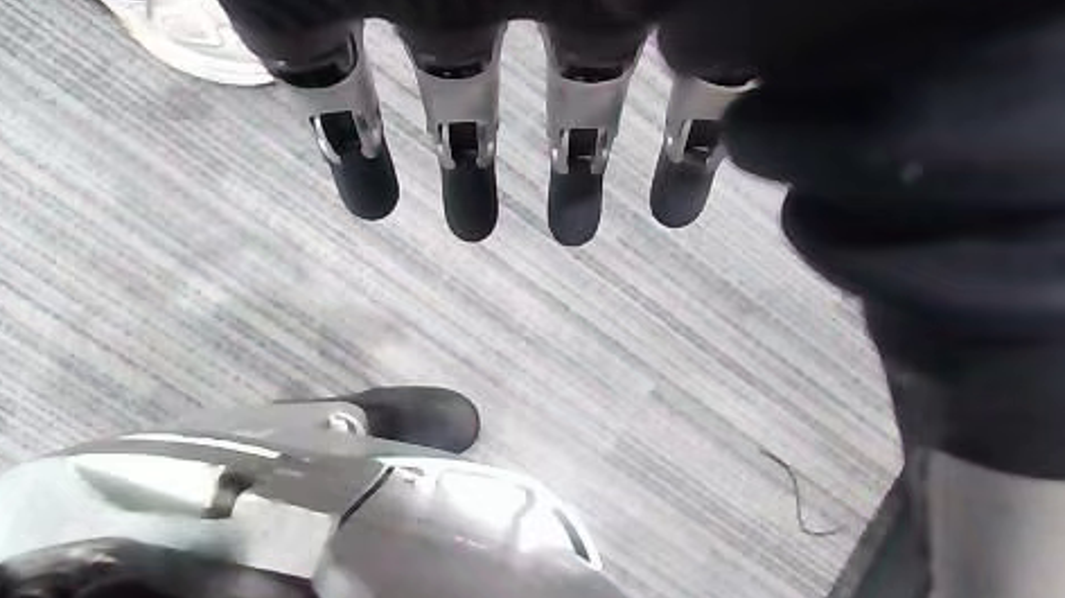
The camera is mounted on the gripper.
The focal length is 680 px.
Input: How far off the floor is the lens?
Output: It's 59.7 centimetres up.
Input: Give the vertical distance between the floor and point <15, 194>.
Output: Its height is 0.0 centimetres.
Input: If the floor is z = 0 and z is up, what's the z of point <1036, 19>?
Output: It's 56.0 centimetres up.
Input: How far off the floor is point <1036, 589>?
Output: Its height is 53.5 centimetres.
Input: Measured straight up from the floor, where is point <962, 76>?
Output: Its height is 55.6 centimetres.
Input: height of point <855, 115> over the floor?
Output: Its height is 54.8 centimetres.
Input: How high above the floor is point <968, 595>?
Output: Its height is 52.9 centimetres.
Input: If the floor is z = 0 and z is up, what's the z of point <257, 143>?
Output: Its height is 0.0 centimetres.
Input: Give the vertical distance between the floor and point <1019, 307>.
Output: Its height is 54.9 centimetres.
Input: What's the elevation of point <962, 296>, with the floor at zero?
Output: It's 54.7 centimetres up.
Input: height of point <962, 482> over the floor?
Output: It's 53.4 centimetres up.
